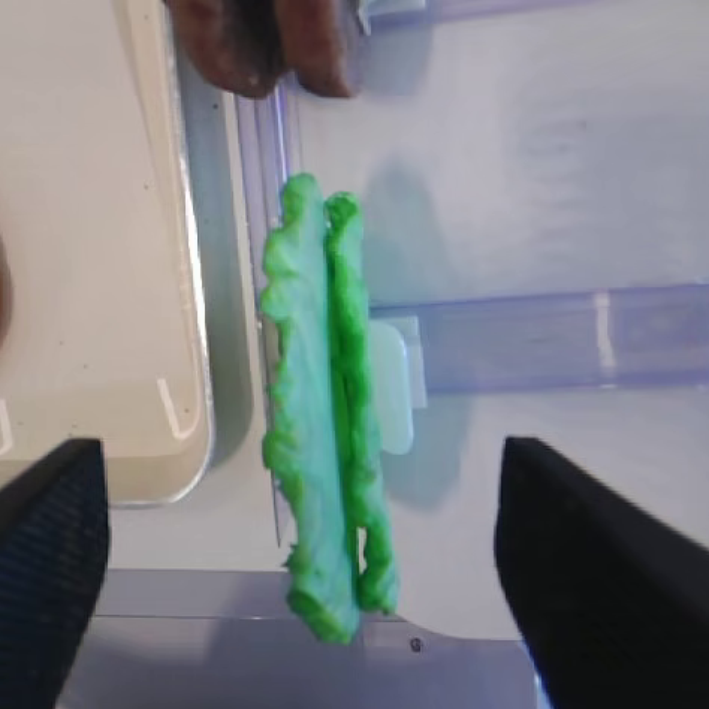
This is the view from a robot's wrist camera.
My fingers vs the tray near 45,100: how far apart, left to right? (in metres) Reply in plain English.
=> The lateral offset of the tray near 45,100 from the gripper fingertips is 0.093 metres to the left.
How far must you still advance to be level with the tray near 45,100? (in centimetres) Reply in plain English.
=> Projected onto the approach axis, the distance from the fingertips to the tray near 45,100 comes to 17.8 centimetres.
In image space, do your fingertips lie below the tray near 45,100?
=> Yes.
